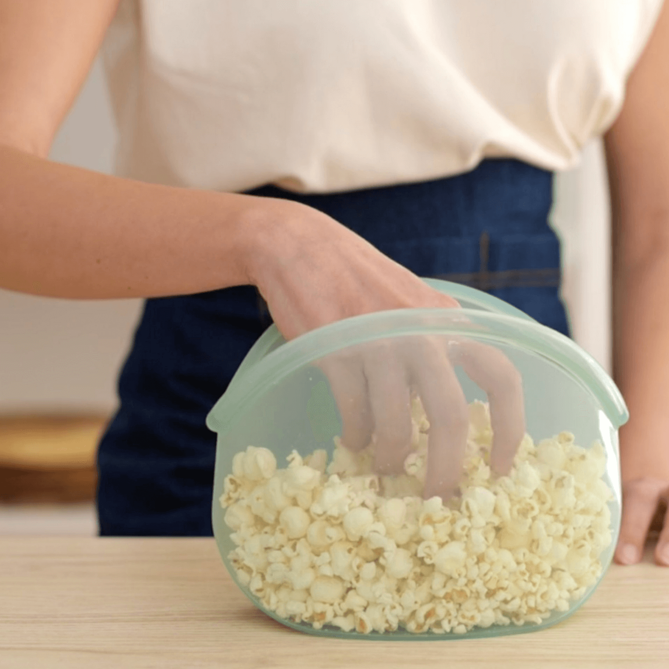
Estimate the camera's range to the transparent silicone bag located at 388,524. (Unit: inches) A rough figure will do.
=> ~26 inches
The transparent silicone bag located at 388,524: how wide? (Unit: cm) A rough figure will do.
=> ~20 centimeters
